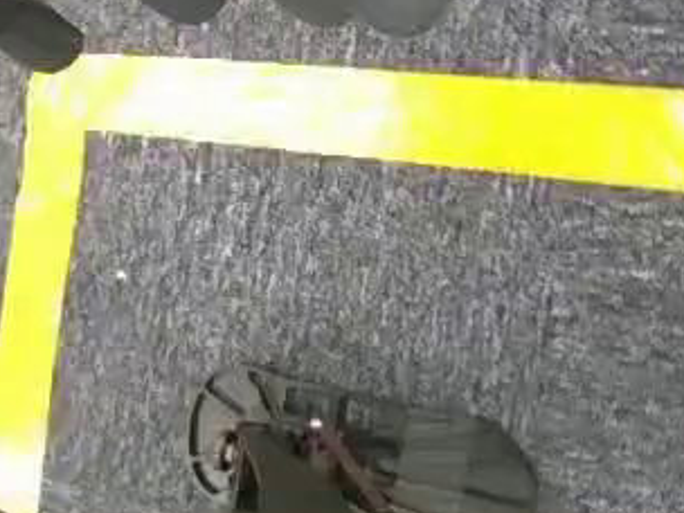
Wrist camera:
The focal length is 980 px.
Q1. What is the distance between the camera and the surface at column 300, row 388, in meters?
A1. Roughly 0.778 meters.

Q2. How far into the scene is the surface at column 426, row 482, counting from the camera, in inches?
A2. That's 28.9 inches.

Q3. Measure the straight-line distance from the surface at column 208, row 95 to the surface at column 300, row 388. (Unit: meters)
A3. That's roughly 0.262 meters.

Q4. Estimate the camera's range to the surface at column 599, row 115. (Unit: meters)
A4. It's roughly 0.729 meters from the lens.

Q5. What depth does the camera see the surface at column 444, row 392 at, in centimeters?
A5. 75.4 centimeters or so.

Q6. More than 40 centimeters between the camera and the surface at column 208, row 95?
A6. yep

